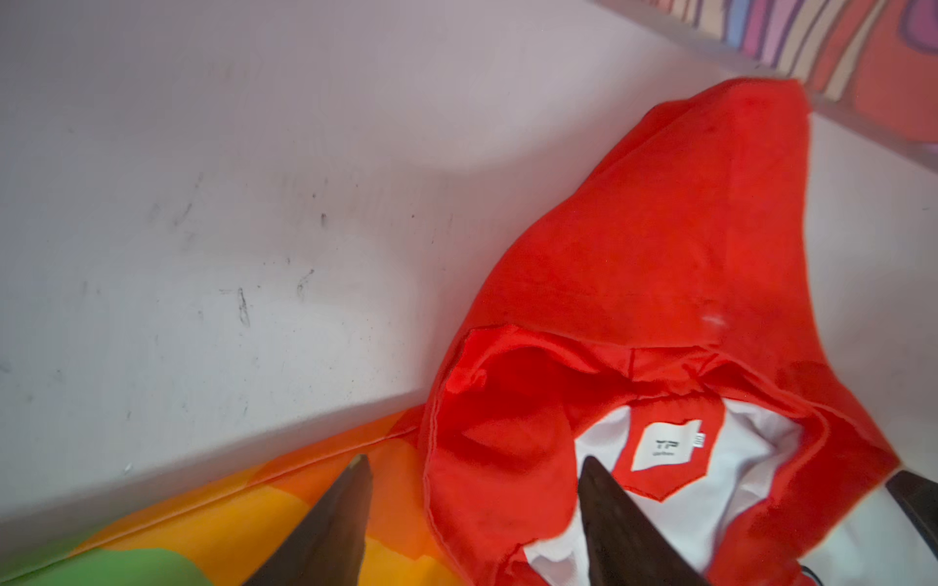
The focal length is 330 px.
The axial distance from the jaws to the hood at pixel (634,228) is 9 centimeters.
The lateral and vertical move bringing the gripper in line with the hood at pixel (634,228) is 8 centimeters right and 4 centimeters up.
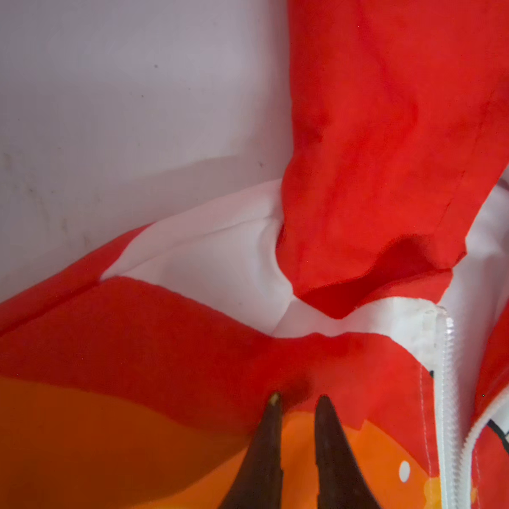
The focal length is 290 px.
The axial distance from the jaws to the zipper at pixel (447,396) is 4 centimeters.
